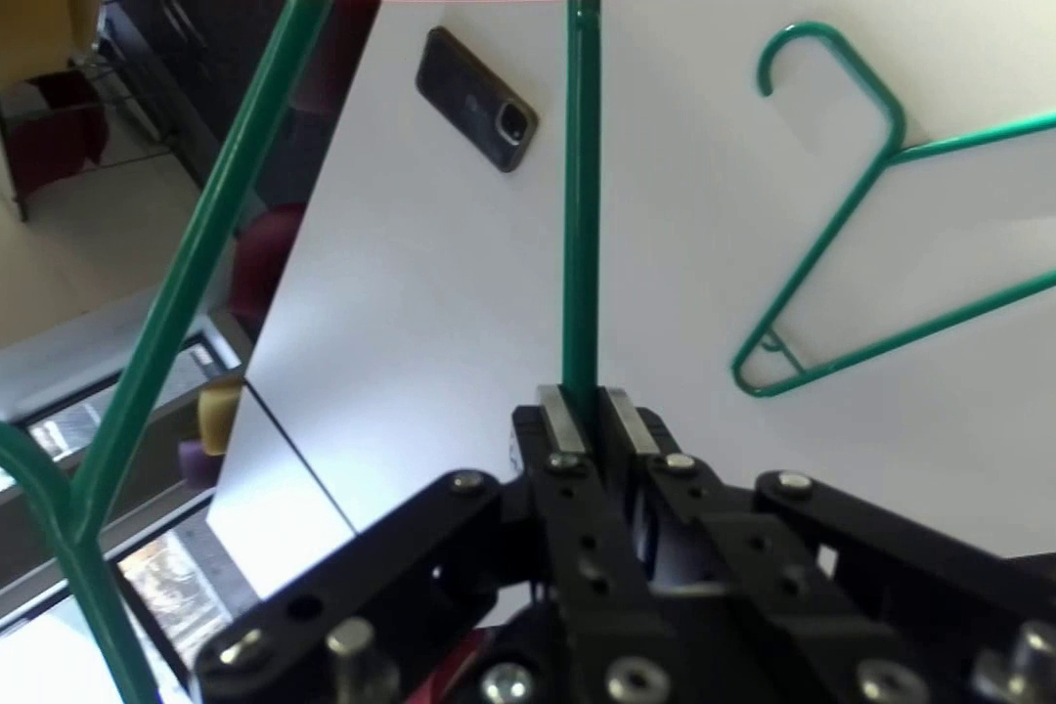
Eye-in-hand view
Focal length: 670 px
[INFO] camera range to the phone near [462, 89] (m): 0.68
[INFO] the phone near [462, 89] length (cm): 15
